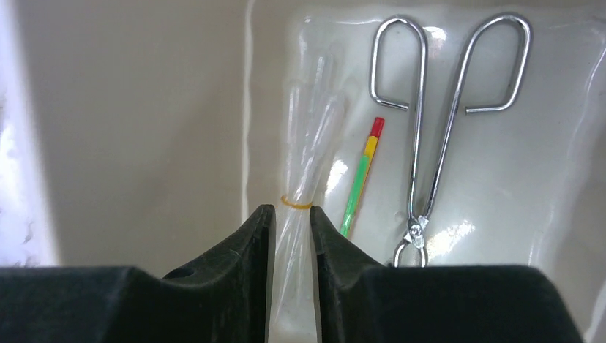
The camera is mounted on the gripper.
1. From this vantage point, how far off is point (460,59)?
about 16.6 cm
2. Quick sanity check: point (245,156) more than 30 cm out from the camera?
no
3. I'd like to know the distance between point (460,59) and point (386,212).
about 9.6 cm
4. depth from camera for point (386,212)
about 20.0 cm
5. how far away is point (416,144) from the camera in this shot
about 18.2 cm
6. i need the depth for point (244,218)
about 19.3 cm
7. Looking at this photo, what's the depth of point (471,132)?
about 17.2 cm
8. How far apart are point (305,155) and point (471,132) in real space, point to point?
about 9.7 cm
